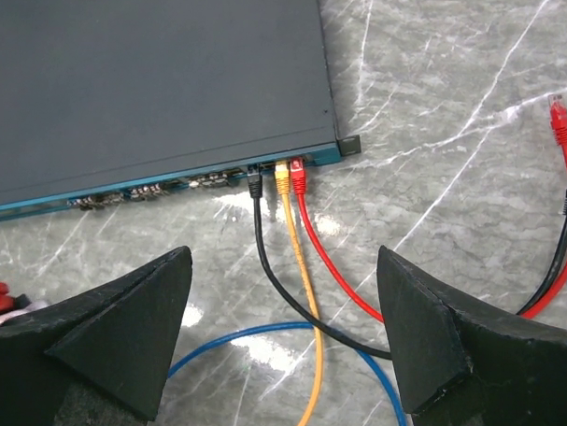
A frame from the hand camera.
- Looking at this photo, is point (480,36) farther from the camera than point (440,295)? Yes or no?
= Yes.
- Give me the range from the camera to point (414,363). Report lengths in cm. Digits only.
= 10.1
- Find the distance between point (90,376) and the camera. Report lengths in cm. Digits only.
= 7.9
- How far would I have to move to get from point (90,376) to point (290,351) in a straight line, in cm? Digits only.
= 28.2
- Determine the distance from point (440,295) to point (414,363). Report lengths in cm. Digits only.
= 2.2
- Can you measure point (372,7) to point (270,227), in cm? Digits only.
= 26.0
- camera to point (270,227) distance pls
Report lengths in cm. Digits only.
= 37.0
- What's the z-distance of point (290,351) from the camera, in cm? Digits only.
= 34.1
